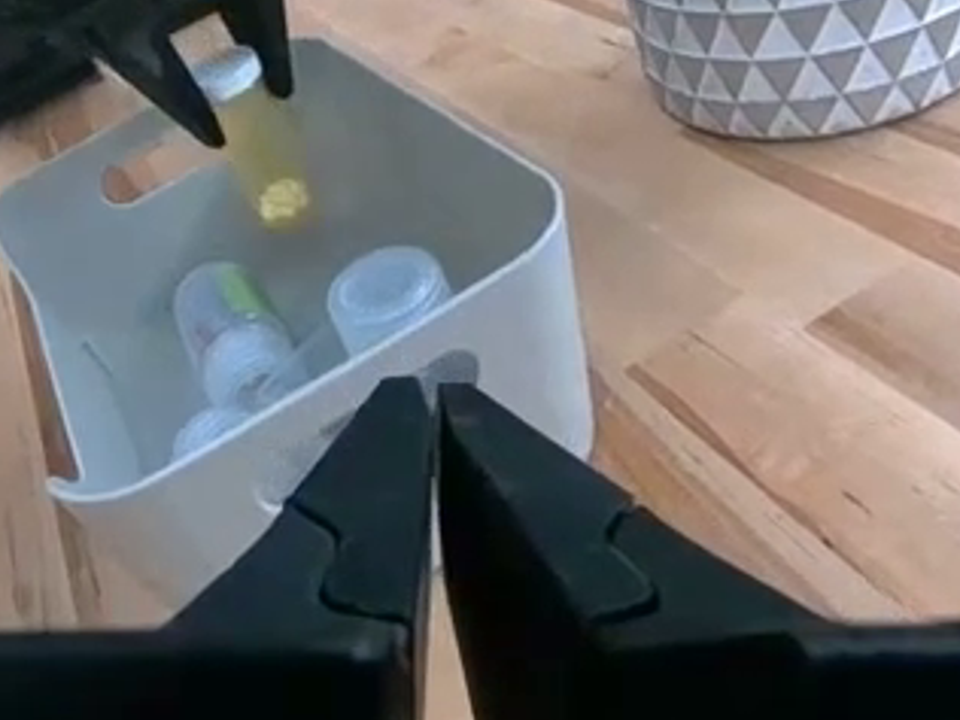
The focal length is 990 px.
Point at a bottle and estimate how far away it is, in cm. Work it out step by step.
Pixel: (259, 126)
Opposite edges: (224, 152), (295, 125)
Span in the image = √((295 − 224)² + (152 − 125)²) = 76 px
Actual span ≈ 2.9 cm
Depth = focal length × actual span / span in the image = 990 × 2.9 / 76 = 37.8 cm
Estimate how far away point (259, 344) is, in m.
0.329
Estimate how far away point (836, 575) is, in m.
0.228
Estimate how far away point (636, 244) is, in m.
0.351
